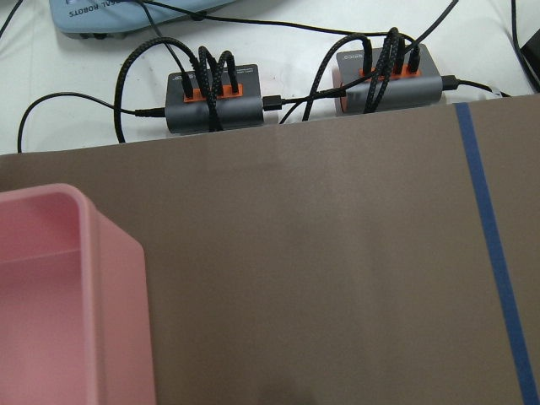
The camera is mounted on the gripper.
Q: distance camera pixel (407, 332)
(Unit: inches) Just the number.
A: 10.0
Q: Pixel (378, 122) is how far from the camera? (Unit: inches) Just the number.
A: 11.5
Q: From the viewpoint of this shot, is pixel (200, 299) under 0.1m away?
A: No.
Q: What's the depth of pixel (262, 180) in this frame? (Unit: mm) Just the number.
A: 282
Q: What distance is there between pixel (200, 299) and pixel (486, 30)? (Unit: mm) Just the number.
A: 429
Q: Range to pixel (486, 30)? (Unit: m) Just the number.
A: 0.440
